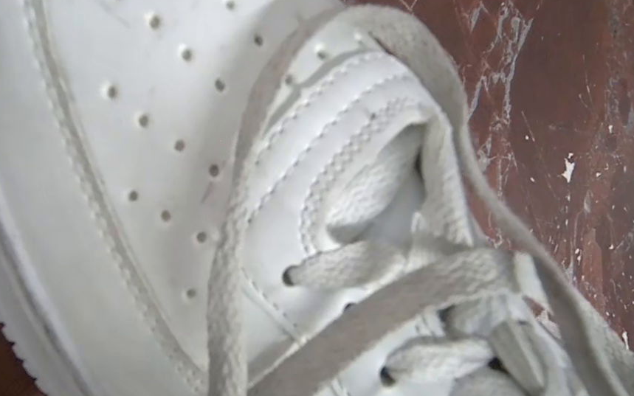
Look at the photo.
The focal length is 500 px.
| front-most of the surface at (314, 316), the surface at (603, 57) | the surface at (314, 316) |
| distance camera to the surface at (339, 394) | 9 cm |
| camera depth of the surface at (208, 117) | 9 cm |
